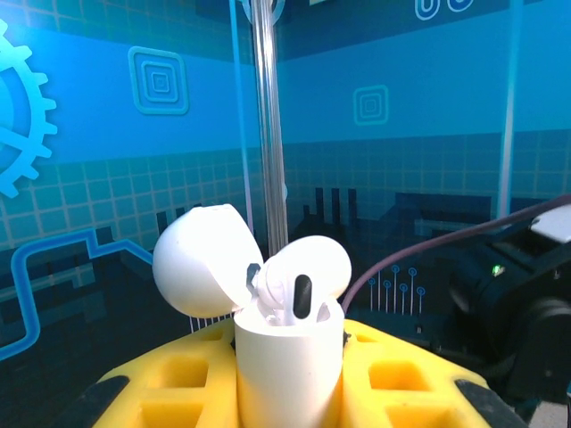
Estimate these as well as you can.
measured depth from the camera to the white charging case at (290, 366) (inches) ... 2.3
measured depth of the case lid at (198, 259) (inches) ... 2.5
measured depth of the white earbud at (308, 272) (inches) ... 2.7
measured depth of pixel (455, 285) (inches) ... 9.4
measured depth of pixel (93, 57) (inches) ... 21.6
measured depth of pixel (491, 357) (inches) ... 8.1
